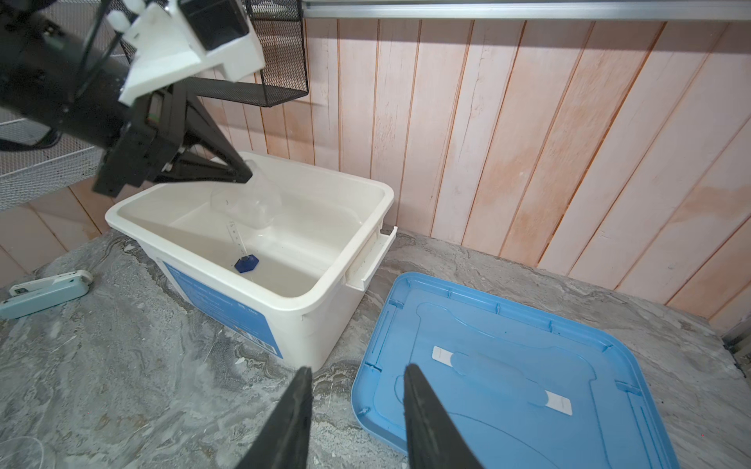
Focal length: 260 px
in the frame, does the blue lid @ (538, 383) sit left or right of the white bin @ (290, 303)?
right
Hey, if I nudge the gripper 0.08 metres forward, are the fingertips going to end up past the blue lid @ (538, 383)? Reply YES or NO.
NO
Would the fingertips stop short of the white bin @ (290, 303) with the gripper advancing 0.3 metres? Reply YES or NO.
NO
